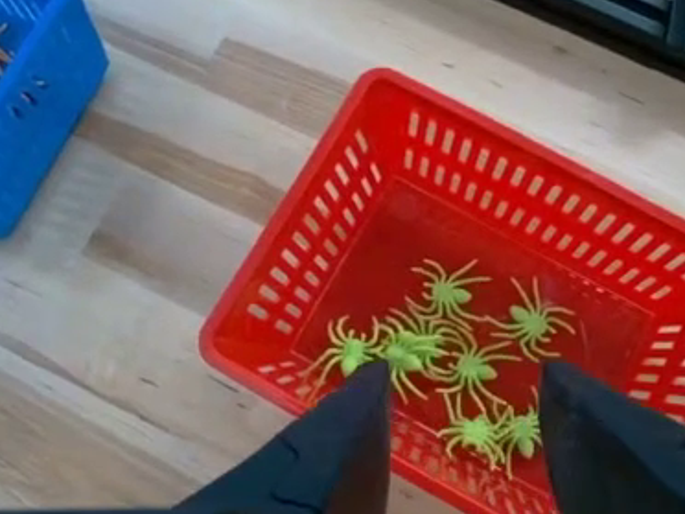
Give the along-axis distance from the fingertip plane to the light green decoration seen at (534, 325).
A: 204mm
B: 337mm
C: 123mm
C
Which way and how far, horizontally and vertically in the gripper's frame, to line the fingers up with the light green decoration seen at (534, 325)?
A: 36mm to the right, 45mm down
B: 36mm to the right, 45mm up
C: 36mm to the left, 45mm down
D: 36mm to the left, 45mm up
A
